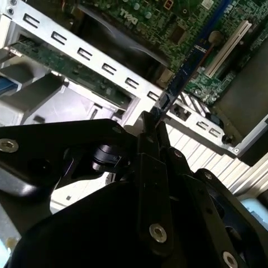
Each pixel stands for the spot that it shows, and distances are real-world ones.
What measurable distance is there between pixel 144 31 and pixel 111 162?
25.5 centimetres

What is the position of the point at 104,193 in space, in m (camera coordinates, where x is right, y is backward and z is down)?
(-0.010, -0.080, 0.021)

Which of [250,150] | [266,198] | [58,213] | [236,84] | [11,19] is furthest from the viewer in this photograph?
[266,198]

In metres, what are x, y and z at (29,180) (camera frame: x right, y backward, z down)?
(-0.031, -0.067, 0.014)

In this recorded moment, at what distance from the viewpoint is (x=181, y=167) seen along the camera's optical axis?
0.363 feet

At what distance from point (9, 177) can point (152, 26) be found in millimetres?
297

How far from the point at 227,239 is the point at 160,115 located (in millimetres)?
95

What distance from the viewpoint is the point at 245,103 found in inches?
11.21

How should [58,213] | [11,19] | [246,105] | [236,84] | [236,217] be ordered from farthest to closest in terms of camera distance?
[236,84], [246,105], [11,19], [236,217], [58,213]

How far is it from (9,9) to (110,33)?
0.247ft

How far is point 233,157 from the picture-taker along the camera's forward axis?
9.40 inches

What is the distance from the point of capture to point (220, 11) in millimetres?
291

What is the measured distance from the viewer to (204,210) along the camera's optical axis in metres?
0.08

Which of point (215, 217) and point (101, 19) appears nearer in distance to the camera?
point (215, 217)

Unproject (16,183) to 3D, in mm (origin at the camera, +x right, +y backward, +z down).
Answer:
(-35, -67, 15)

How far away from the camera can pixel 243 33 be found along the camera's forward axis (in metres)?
0.29

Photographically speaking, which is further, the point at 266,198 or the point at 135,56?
the point at 266,198

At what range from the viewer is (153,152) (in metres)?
0.11

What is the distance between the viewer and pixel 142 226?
0.06 m

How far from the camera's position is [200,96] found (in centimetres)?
35.1

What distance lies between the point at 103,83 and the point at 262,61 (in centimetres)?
22.4

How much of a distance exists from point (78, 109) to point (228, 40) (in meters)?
0.26

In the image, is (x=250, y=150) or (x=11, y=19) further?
(x=250, y=150)
